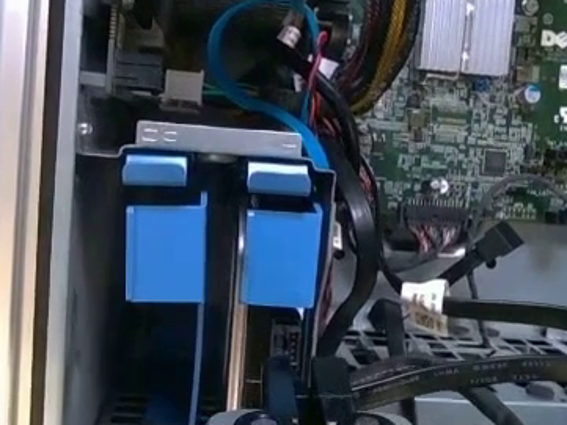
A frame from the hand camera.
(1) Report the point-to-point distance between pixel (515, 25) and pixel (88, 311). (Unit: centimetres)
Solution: roughly 24.1 cm
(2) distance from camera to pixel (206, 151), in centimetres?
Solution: roughly 16.2 cm
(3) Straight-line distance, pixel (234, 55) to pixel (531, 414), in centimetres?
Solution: roughly 17.9 cm
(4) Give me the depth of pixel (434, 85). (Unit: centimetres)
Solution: roughly 30.4 cm
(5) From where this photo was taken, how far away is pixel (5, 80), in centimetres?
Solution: roughly 30.0 cm
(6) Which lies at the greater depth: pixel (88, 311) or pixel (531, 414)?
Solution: pixel (531, 414)
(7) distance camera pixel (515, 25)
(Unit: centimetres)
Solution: roughly 30.5 cm
